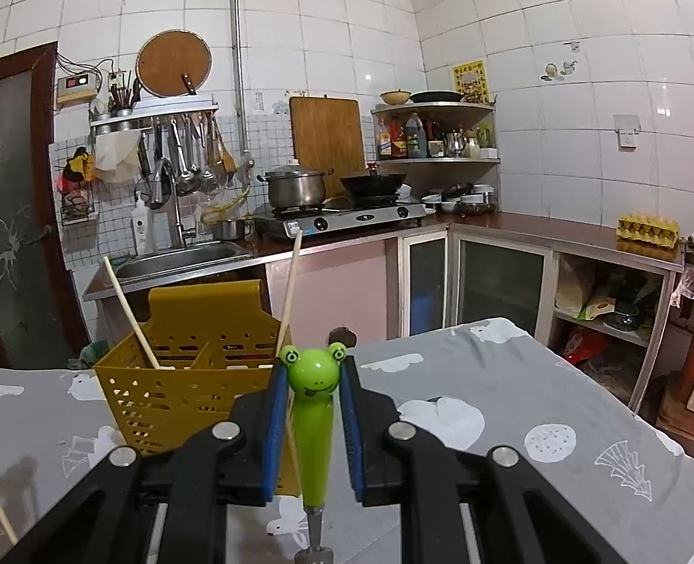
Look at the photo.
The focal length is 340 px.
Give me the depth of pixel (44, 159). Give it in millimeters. 988 millimeters
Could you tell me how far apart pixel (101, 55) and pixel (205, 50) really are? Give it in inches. 20.4 inches
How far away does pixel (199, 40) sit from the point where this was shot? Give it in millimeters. 1228 millimeters
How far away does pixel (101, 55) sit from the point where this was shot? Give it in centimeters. 99.7 centimeters
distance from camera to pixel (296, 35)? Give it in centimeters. 150.6 centimeters
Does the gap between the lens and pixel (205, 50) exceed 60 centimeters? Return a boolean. true
